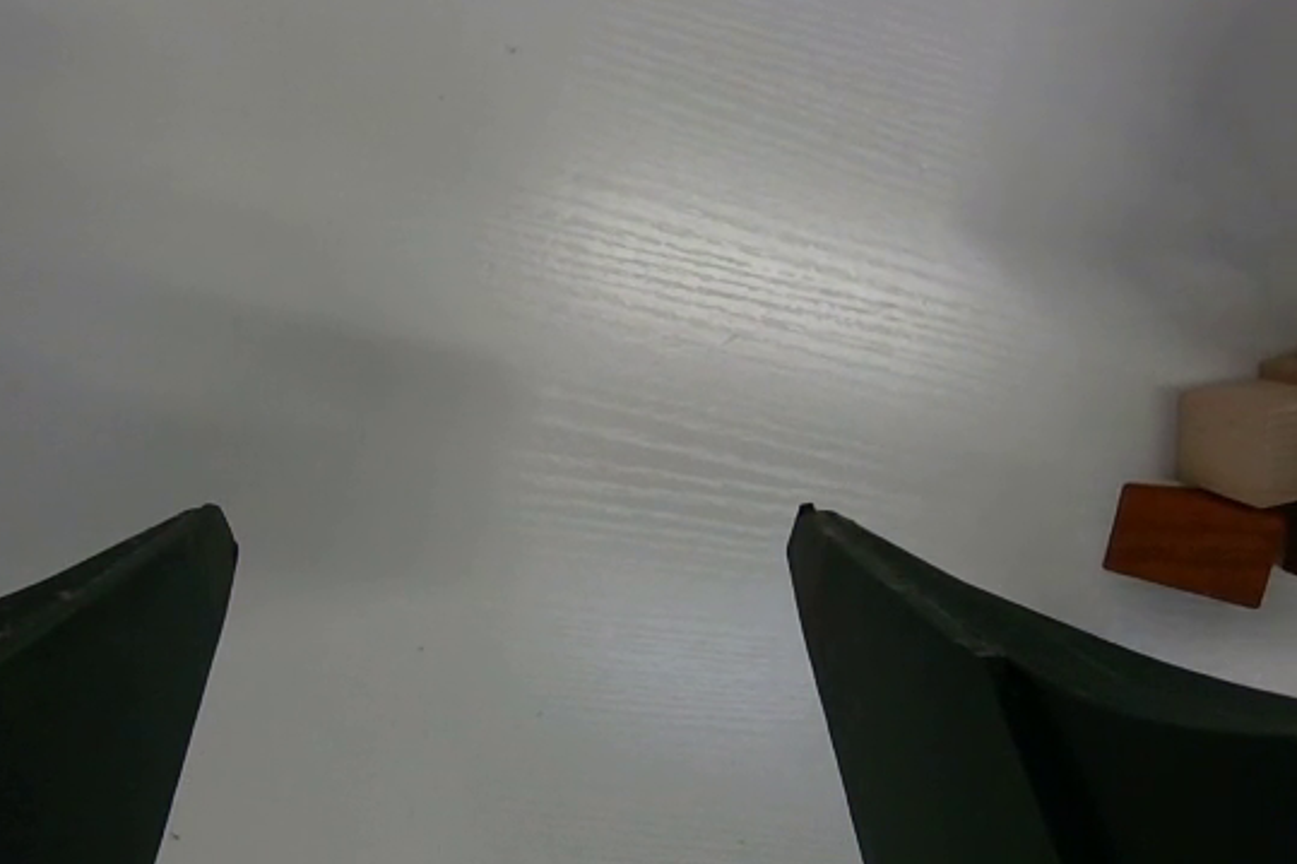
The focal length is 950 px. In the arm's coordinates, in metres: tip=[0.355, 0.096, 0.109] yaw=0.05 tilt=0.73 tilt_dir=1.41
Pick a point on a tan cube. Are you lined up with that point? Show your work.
Tan cube: at (1242, 436)
Going straight down, the gripper lands at: (449, 422)
Offset right in the picture ~ 0.231 m
Offset up in the picture ~ -0.011 m
Picture right, in the arm's axes = (cos(yaw), sin(yaw)) = (cos(0.05), sin(0.05)) = (0.999, 0.050)
Picture up, in the arm's axes = (-sin(yaw), cos(yaw)) = (-0.050, 0.999)
Move = offset right * picture right + offset up * picture up = 0.231 * (0.999, 0.050) + (-0.011) * (-0.050, 0.999) = (0.231, 0.001) m
Goal = tip + move = (0.355, 0.096) + (0.231, 0.001) = (0.586, 0.097) m
Distance to move = sqrt(0.231**2 + 0.001**2) = 0.231 m
Lined up (within 0.02 m)? 0.231 >= 0.02, so no
